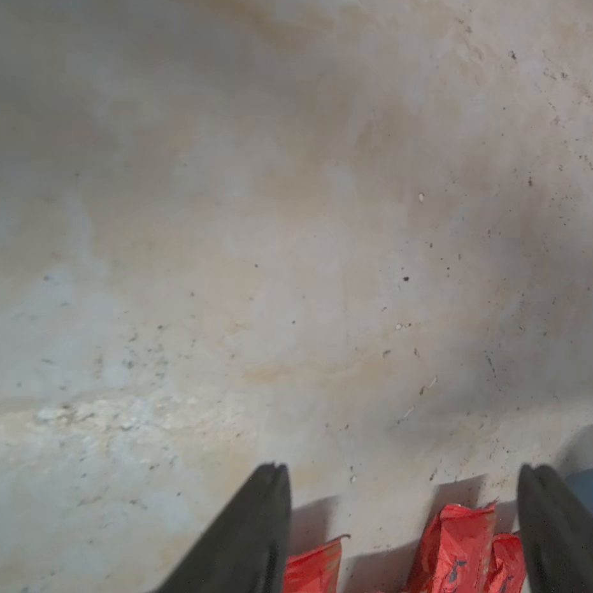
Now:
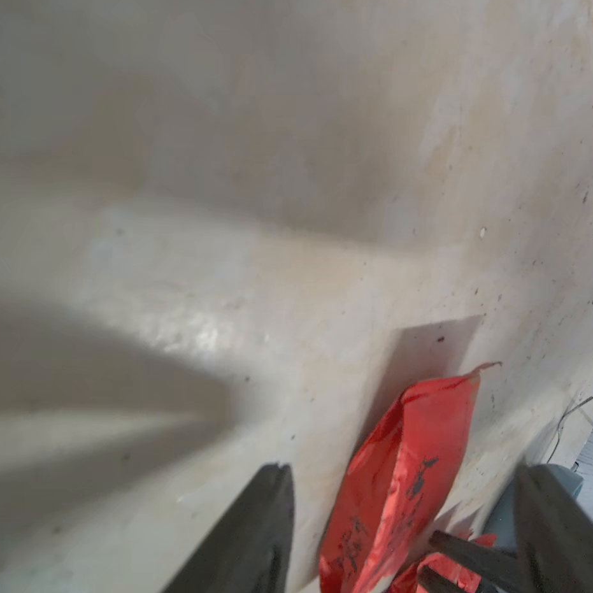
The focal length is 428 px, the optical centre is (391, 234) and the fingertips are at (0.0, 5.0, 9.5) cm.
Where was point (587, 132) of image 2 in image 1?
[505, 128]
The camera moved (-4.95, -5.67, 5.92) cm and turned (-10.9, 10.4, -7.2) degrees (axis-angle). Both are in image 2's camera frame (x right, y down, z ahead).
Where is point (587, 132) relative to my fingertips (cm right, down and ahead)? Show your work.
Match in image 1: (505, 128)
Lens distortion: small
Corrected for the turn = (505, 128) rotated by (10.9, -10.4, 7.2) degrees = (447, 53)
Parallax in x = 447 − 587 = -140 px
Pixels from centre = 447 − 391 = 56 px
Depth = (focal length × move right − pixels from centre × move ahead) ÷ parallax = (428 × (-4.95) − 56 × 5.92) ÷ (-140) = (-2118.6 − 331.52) ÷ (-140) = -2450.12 ÷ (-140) = 17.5 cm
Right of the camera ≈ 8.0 cm
Down from the camera ≈ -3.9 cm
Offset = (right, down, depth) − fingertips = (8.0, -3.9, 17.5) − (0.0, 5.0, 9.5) = (8.0, -8.9, 8.0) cm
Between the fingers? no
